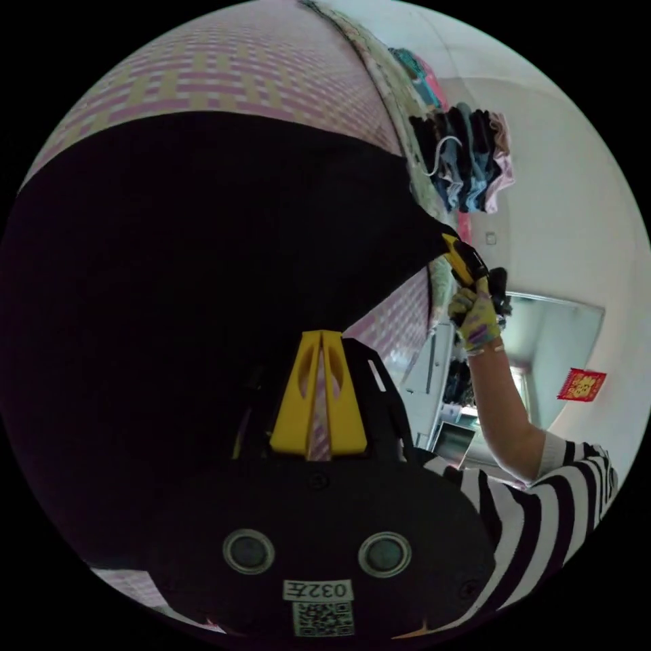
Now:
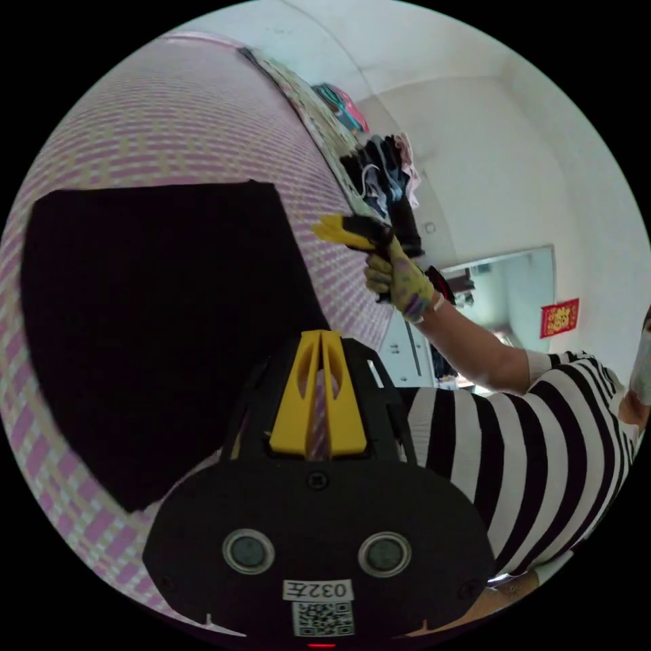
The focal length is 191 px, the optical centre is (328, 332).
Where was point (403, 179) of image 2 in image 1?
[491, 170]
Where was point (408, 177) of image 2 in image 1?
[499, 170]
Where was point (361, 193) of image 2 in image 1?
[431, 170]
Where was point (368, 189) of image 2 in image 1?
[441, 168]
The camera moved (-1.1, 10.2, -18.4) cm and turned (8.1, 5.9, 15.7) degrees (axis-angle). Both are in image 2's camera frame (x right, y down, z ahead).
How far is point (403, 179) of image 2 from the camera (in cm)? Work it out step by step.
Same point in image 1: (491, 170)
Lens distortion: too large to triangulate
Depth by eye ~ 58.6 cm
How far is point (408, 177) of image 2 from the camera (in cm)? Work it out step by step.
Same point in image 1: (499, 170)
Lens distortion: too large to triangulate
Depth by eye ~ 56.9 cm
